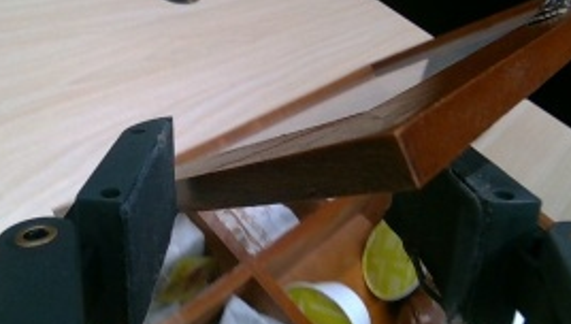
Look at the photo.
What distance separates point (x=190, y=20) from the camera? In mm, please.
449 millimetres.
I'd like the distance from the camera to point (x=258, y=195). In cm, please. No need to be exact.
9 centimetres.
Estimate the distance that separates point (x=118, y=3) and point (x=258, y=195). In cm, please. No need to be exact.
41 centimetres.
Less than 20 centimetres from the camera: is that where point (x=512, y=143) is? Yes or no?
No.
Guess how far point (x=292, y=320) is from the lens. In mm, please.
219 millimetres.
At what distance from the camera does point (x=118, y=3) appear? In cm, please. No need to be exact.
43 centimetres.
